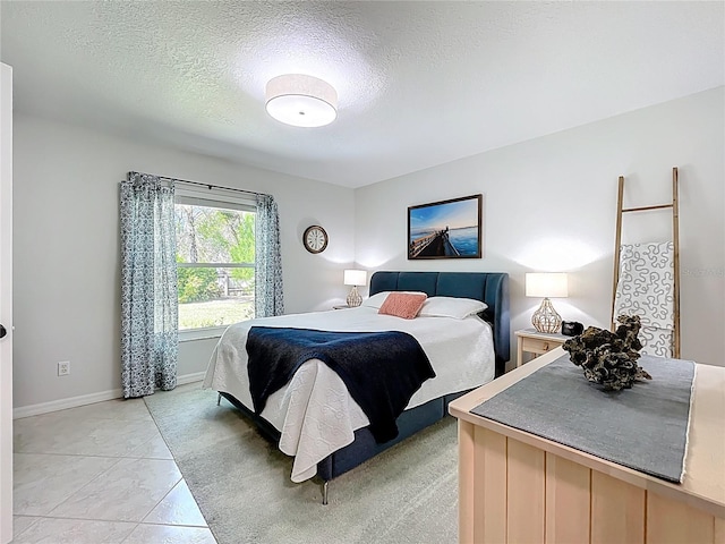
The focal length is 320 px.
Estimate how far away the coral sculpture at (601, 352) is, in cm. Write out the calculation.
Edge pixels: (562, 347), (640, 319)
Real size ≈ 28.6 cm
Size in pixels = √((640 − 562)² + (347 − 319)²) = 83 px
Depth = focal length × real size ÷ size in pixels = 320 × 28.6 ÷ 83 = 110.3 cm
